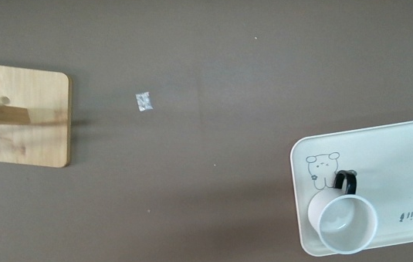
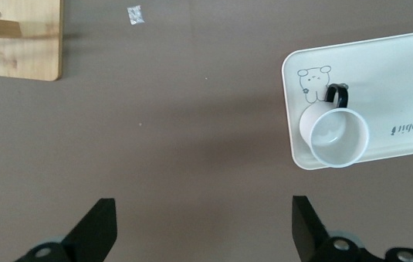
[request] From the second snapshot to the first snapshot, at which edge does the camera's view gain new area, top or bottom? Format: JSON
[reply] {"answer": "top"}
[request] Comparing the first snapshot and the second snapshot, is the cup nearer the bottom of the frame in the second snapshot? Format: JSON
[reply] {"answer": "no"}
